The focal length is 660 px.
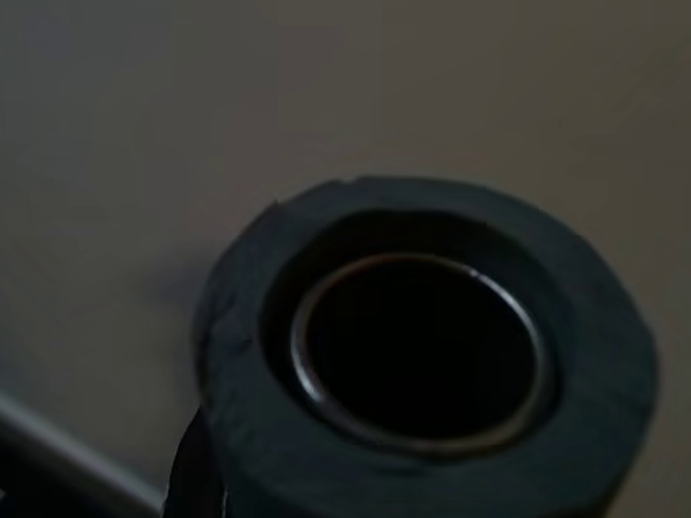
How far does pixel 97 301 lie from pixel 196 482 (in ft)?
1.493

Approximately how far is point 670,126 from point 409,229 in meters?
0.208

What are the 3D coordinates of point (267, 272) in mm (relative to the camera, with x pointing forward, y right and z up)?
(64, -8, -1)

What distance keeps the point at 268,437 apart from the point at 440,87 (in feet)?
0.746

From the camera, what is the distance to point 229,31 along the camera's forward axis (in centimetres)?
29.4

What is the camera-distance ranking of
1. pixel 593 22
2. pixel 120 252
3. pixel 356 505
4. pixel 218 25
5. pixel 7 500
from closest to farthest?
pixel 356 505 < pixel 593 22 < pixel 218 25 < pixel 120 252 < pixel 7 500

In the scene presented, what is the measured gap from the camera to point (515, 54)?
248 millimetres

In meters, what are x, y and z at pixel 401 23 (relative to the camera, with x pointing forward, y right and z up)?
(0.259, 0.022, 0.093)

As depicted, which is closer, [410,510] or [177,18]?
[410,510]

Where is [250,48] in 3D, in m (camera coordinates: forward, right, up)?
(0.295, -0.043, 0.096)

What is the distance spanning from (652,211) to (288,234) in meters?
0.233

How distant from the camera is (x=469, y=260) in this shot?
0.069 metres

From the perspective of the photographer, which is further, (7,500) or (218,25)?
(7,500)

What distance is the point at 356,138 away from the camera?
0.987 ft

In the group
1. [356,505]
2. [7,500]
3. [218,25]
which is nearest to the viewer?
[356,505]

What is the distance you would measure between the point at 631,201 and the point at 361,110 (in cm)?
11.3

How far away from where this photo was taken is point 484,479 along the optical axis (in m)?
0.064

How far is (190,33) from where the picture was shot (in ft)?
0.995

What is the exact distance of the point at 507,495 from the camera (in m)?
0.063

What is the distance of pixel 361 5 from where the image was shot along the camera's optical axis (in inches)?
10.25

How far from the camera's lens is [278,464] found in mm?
62

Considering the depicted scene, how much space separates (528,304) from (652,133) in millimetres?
205

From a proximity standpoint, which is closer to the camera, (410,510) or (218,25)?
(410,510)
